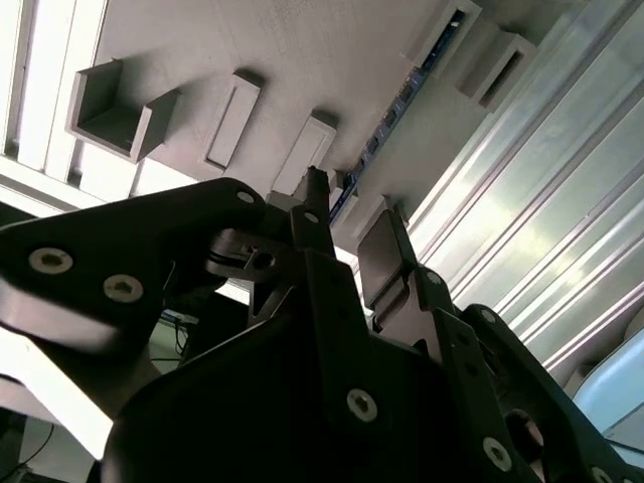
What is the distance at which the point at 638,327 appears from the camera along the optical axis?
29.0 centimetres

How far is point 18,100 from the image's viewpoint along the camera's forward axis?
0.237 metres

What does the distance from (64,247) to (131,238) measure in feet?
0.038

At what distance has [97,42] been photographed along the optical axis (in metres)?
0.217

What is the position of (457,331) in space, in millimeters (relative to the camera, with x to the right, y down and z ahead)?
(33, 22, 96)

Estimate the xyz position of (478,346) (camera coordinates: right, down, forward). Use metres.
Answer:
(0.037, 0.025, 0.093)

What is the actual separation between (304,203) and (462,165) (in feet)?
0.526

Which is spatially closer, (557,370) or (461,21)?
(461,21)

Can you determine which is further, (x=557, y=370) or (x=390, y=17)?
(x=557, y=370)

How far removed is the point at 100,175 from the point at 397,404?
0.845ft

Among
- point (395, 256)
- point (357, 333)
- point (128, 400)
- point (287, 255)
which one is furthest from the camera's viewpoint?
point (395, 256)

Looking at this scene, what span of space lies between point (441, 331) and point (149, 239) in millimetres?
68

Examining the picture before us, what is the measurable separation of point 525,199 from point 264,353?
243mm

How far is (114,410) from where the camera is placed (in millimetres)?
60

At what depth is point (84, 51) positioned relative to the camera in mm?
221

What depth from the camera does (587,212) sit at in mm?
264

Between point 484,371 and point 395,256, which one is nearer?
point 484,371

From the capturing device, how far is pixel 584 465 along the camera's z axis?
79 millimetres

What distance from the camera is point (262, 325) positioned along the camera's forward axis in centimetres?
8.0

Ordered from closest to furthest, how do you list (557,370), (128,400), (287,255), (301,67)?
(128,400), (287,255), (301,67), (557,370)

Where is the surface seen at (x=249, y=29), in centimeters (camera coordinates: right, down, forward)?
(-3.8, -11.0, 20.8)

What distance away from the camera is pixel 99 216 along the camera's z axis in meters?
0.079
